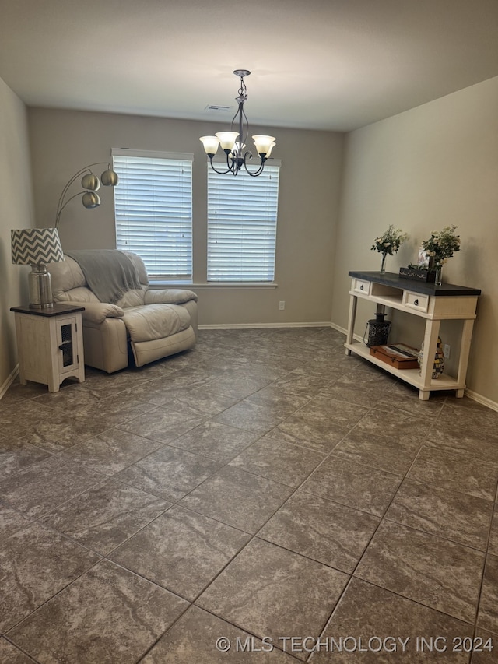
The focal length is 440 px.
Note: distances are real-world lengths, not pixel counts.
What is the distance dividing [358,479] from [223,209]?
158 inches

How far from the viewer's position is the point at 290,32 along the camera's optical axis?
8.63ft

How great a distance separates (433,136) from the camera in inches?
158

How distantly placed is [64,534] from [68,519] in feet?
0.34

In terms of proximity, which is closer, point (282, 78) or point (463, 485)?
point (463, 485)

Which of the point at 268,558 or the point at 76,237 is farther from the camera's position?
the point at 76,237

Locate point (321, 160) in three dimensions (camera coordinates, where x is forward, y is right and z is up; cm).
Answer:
(569, 93, 219)

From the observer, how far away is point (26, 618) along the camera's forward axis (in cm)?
150

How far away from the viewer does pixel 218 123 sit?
5.27m

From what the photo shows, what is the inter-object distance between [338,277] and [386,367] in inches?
86.5

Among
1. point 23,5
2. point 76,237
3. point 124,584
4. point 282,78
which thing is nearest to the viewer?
point 124,584

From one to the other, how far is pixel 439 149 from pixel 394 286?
4.29ft

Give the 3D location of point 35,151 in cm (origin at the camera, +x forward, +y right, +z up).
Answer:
(485, -234, 197)

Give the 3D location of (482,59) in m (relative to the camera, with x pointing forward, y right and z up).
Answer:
(2.96, 1.56, 1.82)

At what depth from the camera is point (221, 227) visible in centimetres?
561

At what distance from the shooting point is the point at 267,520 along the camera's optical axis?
2053 millimetres

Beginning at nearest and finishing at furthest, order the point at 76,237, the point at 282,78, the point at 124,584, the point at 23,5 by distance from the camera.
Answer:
the point at 124,584
the point at 23,5
the point at 282,78
the point at 76,237

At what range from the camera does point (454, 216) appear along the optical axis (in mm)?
3789

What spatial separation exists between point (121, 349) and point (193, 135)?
2828 mm

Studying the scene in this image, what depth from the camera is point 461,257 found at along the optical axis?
3705 mm

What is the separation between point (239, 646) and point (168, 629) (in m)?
0.24

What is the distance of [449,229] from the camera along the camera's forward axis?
364 cm

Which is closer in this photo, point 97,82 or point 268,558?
point 268,558
